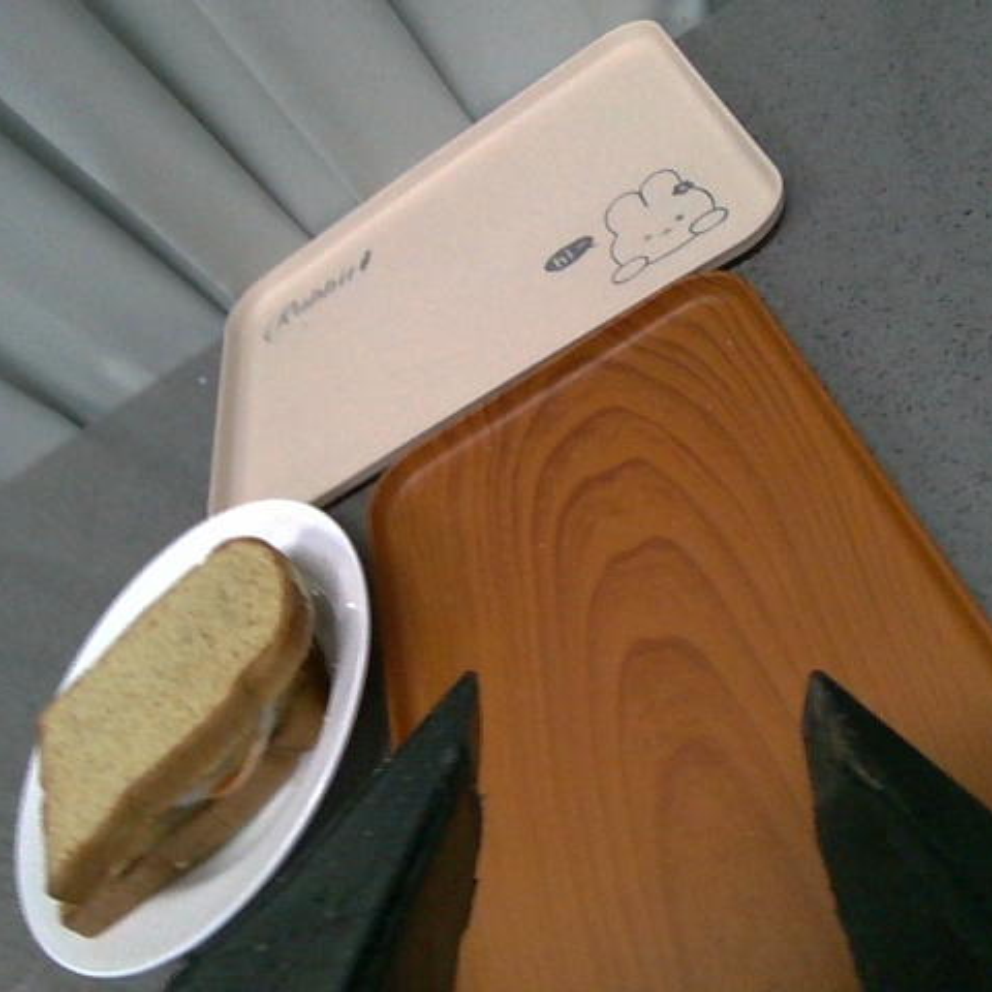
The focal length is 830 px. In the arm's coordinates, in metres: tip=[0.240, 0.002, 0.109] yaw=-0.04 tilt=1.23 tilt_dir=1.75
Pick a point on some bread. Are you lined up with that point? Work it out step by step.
Bread: pixel (168, 707)
Going straight down, the gripper lands at: (927, 930)
Offset right in the picture ≈ -0.258 m
Offset up in the picture ≈ 0.090 m
Picture right, in the arm's axes = (cos(yaw), sin(yaw)) = (cos(-0.04), sin(-0.04)) = (0.999, -0.040)
Picture up, in the arm's axes = (-sin(yaw), cos(yaw)) = (0.040, 0.999)
Move = offset right × picture right + offset up × picture up = -0.258 × (0.999, -0.040) + 0.090 × (0.040, 0.999) = (-0.254, 0.100) m
Target = tip + move = (0.240, 0.002) + (-0.254, 0.100) = (-0.014, 0.102) m
Length of the move = √((-0.254)² + 0.100²) = 0.273 m
Lined up (within 0.02 m)? 0.273 ≥ 0.02, so no
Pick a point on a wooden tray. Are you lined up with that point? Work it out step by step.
Wooden tray: pixel (660, 532)
Going straight down, the gripper lands at: (927, 930)
Offset right in the picture ≈ -0.066 m
Offset up in the picture ≈ 0.152 m
Picture right, in the arm's axes = (cos(yaw), sin(yaw)) = (cos(-0.04), sin(-0.04)) = (0.999, -0.040)
Picture up, in the arm's axes = (-sin(yaw), cos(yaw)) = (0.040, 0.999)
Move = offset right × picture right + offset up × picture up = -0.066 × (0.999, -0.040) + 0.152 × (0.040, 0.999) = (-0.060, 0.154) m
Target = tip + move = (0.240, 0.002) + (-0.060, 0.154) = (0.180, 0.156) m
Length of the move = √((-0.060)² + 0.154²) = 0.165 m
Lined up (within 0.02 m)? 0.165 ≥ 0.02, so no
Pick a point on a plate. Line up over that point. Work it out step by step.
Plate: pixel (199, 904)
Going straight down, the gripper lands at: (927, 930)
Offset right in the picture ≈ -0.271 m
Offset up in the picture ≈ 0.025 m
Picture right, in the arm's axes = (cos(yaw), sin(yaw)) = (cos(-0.04), sin(-0.04)) = (0.999, -0.040)
Picture up, in the arm's axes = (-sin(yaw), cos(yaw)) = (0.040, 0.999)
Move = offset right × picture right + offset up × picture up = -0.271 × (0.999, -0.040) + 0.025 × (0.040, 0.999) = (-0.270, 0.036) m
Target = tip + move = (0.240, 0.002) + (-0.270, 0.036) = (-0.030, 0.038) m
Length of the move = √((-0.270)² + 0.036²) = 0.272 m
Already lined up (within 0.02 m)? 0.272 ≥ 0.02, so no
